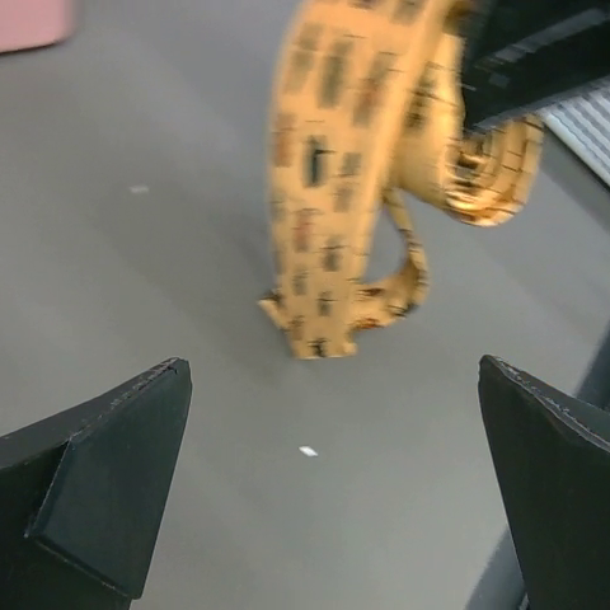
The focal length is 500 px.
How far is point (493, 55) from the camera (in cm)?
19.0
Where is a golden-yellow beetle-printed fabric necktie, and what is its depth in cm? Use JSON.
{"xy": [366, 117], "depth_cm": 19.3}
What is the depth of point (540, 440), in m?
0.10
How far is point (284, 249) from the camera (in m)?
0.24
